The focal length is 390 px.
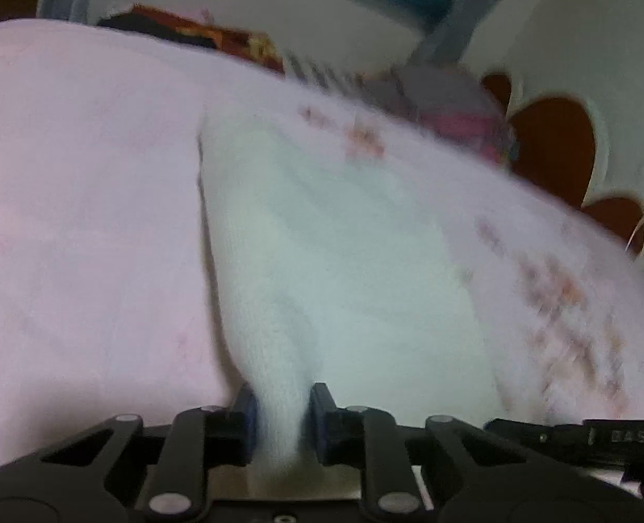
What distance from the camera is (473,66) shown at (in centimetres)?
195.7

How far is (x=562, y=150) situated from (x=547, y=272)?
136.6 cm

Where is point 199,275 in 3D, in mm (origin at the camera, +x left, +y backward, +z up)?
(71, -220, -8)

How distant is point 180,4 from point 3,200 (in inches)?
70.26

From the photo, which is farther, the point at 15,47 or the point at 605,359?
the point at 605,359

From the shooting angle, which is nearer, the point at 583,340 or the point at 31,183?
the point at 31,183

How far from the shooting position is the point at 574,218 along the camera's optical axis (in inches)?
34.75

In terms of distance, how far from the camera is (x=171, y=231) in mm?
233

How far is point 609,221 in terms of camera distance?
125.7 centimetres

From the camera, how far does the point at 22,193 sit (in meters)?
0.190

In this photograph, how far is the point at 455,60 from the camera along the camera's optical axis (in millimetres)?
1901

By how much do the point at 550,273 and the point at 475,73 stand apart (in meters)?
1.949

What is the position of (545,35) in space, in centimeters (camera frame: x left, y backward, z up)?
(-127.4, -164.4, 129.3)

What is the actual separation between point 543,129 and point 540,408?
1.762 m

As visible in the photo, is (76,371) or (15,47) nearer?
(76,371)

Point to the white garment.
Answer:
[337,260]

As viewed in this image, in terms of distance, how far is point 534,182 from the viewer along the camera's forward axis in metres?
1.625

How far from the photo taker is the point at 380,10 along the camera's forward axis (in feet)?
5.626
